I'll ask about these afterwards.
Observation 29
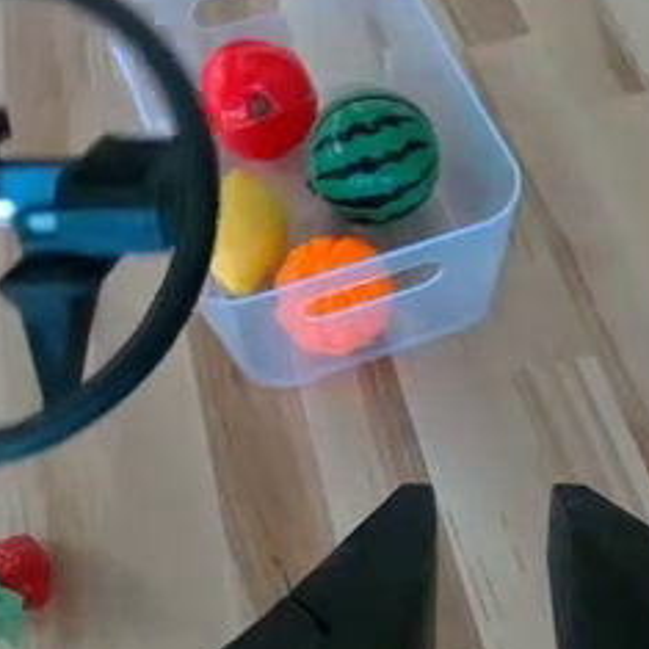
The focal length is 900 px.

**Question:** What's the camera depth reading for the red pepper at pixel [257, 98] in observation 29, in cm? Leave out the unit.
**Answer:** 44.0

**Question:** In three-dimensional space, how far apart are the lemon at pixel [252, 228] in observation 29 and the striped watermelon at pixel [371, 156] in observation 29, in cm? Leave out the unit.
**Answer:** 6.2

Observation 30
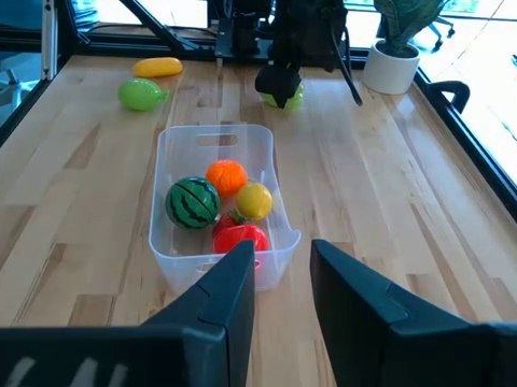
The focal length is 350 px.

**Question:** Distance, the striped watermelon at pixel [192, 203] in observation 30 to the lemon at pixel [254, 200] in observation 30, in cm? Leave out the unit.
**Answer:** 7.1

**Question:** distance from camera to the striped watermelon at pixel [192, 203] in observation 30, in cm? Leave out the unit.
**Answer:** 38.7

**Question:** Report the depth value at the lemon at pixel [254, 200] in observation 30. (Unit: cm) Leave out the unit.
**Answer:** 40.5

